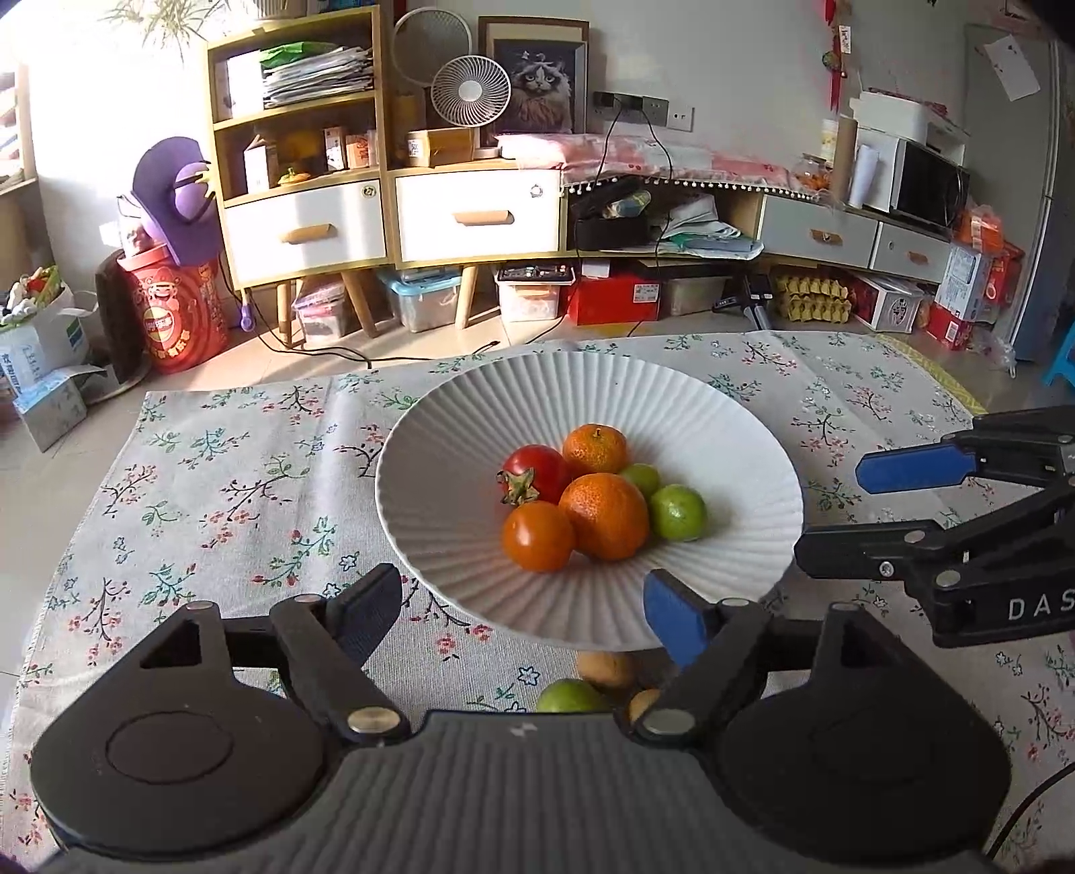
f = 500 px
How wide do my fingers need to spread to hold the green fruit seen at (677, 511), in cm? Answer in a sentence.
In reality, the green fruit seen at (677, 511) is 2.6 centimeters wide.

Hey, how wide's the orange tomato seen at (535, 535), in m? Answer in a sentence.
To fit around the orange tomato seen at (535, 535), the fingers should spread 0.030 meters.

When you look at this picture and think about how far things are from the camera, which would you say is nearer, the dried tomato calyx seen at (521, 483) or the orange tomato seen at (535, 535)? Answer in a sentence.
For the dried tomato calyx seen at (521, 483) versus the orange tomato seen at (535, 535), closer to the camera is the orange tomato.

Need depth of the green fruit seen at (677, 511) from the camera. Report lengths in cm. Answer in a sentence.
The z-distance from the camera to the green fruit seen at (677, 511) is 21.7 centimeters.

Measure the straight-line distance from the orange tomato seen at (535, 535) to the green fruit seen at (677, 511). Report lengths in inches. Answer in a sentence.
In the real scene, the orange tomato seen at (535, 535) and the green fruit seen at (677, 511) are separated by 2.6 inches, point to point.

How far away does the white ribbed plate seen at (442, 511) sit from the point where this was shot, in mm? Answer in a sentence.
The depth of the white ribbed plate seen at (442, 511) is 232 millimeters.

